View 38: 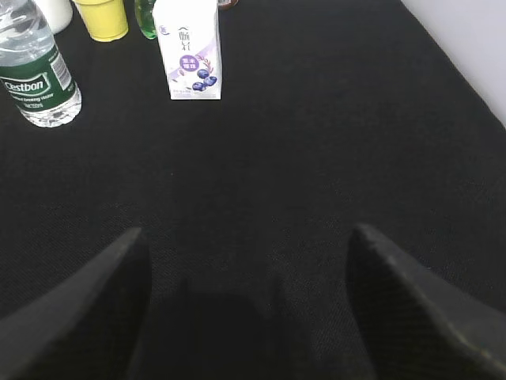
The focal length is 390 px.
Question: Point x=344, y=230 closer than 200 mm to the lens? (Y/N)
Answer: N.

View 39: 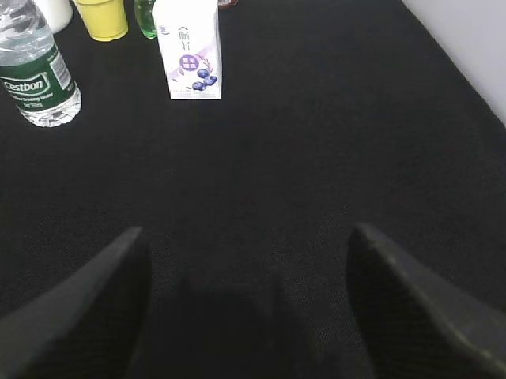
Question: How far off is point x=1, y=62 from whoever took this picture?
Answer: 284 mm.

